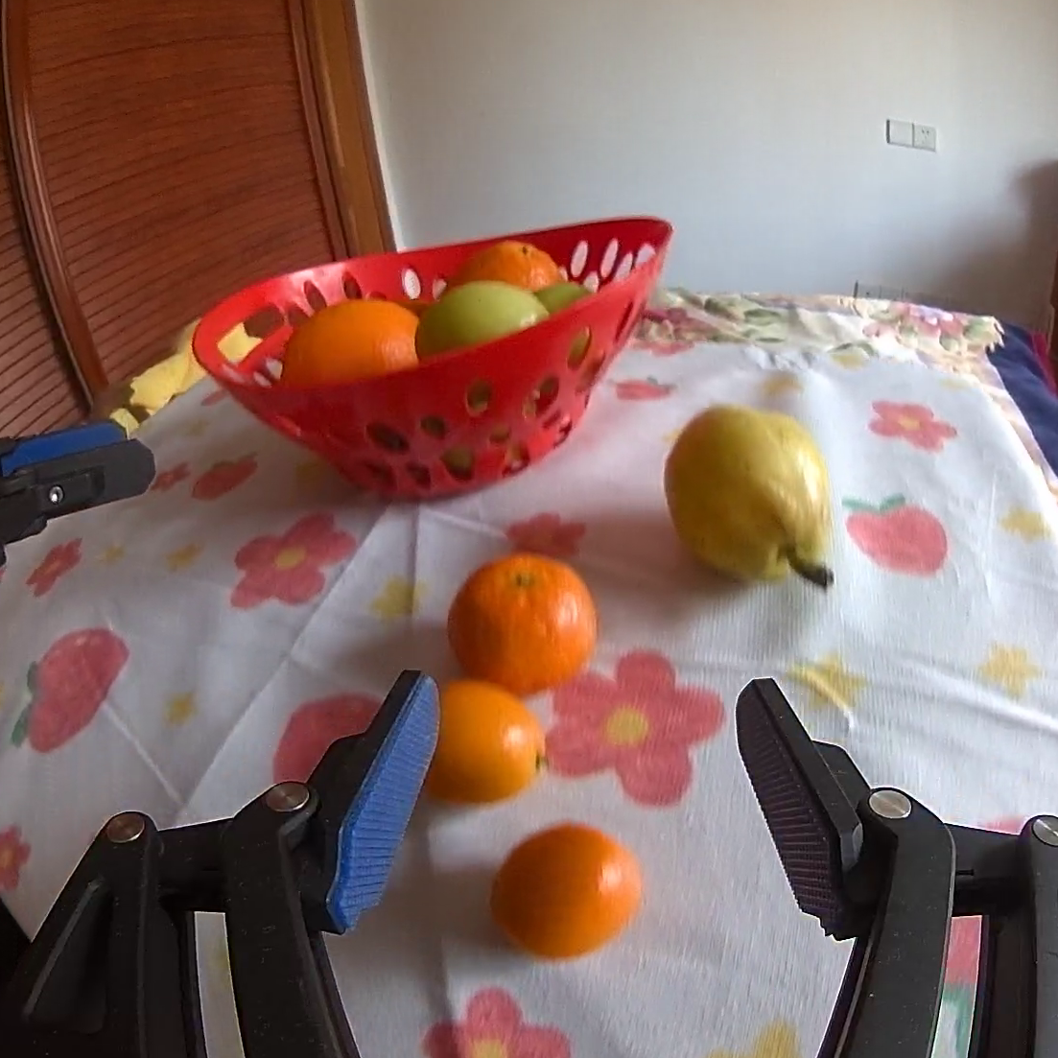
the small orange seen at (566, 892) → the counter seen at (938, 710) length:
0.129 m.
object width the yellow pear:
0.058 m.
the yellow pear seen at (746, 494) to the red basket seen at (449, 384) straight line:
0.106 m.
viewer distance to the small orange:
0.110 m.
